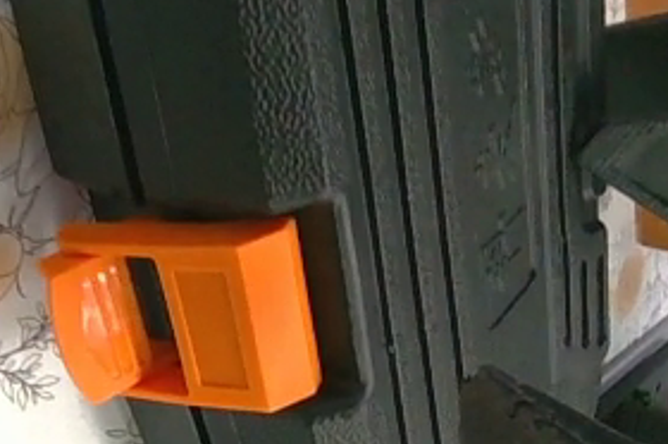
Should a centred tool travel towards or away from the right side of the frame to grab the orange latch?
Away from
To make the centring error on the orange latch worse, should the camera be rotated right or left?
Right
